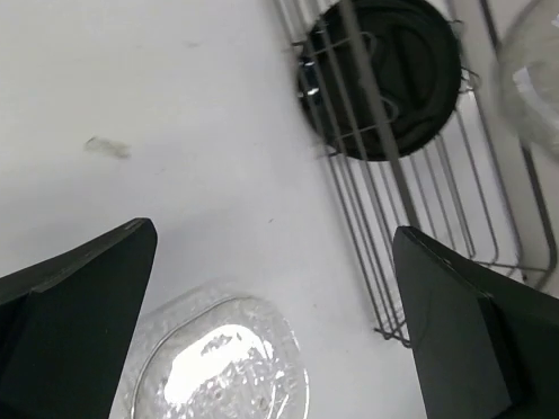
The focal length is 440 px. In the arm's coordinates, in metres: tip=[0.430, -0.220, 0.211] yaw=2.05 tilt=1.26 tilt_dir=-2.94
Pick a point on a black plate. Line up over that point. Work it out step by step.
Black plate: at (414, 48)
Going straight down, the gripper lands at: (90, 265)
Error right in the image ≈ 0.203 m
Error up in the image ≈ 0.186 m
Image right, in the arm's axes = (cos(yaw), sin(yaw)) = (cos(2.05), sin(2.05)) = (-0.461, 0.887)
Image up, in the arm's axes = (-sin(yaw), cos(yaw)) = (-0.887, -0.461)
Move = error right × image right + error up × image up = 0.203 × (-0.461, 0.887) + 0.186 × (-0.887, -0.461) = (-0.259, 0.094) m
Goal = tip + move = (0.430, -0.220) + (-0.259, 0.094) = (0.171, -0.126) m
Length of the move = √((-0.259)² + 0.094²) = 0.276 m
Lined up before the move (within 0.02 m)? 0.276 ≥ 0.02, so no
